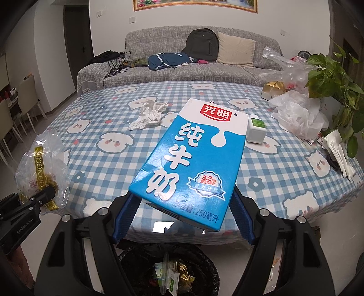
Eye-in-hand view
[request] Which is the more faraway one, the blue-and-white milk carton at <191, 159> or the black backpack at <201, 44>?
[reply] black backpack
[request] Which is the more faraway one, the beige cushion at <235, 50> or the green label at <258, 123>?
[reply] beige cushion
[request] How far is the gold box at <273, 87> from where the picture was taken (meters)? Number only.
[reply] 0.421
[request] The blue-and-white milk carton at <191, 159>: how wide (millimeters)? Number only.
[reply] 62
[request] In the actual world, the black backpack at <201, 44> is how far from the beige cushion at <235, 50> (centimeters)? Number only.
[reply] 36.3
